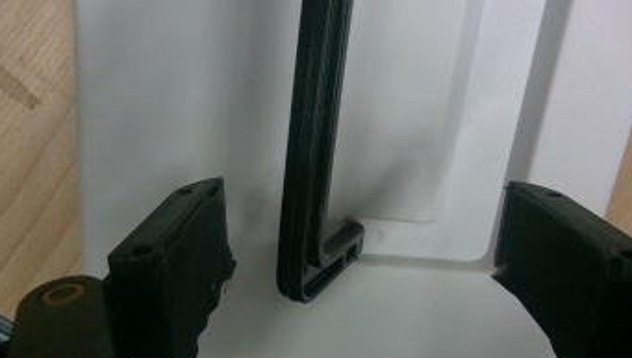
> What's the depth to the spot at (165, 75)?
121 millimeters
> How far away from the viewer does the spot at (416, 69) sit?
125 millimeters
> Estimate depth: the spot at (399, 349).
143 millimeters
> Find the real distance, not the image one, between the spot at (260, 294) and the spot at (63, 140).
91 millimeters
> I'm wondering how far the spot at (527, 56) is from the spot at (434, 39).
31 millimeters
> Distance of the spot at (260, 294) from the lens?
138 millimeters
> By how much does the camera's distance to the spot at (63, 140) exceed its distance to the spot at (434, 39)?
24 millimeters
